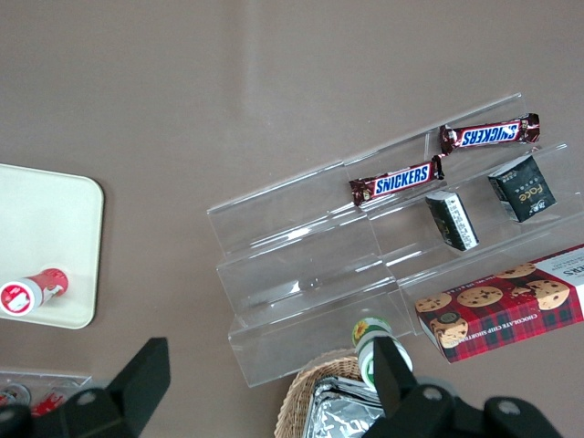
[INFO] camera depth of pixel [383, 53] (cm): 55.6
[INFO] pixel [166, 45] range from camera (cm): 55.5
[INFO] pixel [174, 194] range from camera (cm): 58.4
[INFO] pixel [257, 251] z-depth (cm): 58.4
